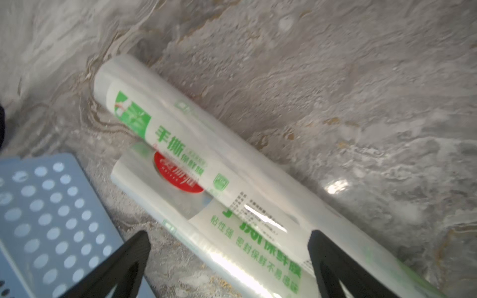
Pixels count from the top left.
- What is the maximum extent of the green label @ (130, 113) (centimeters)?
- 3.4 centimeters
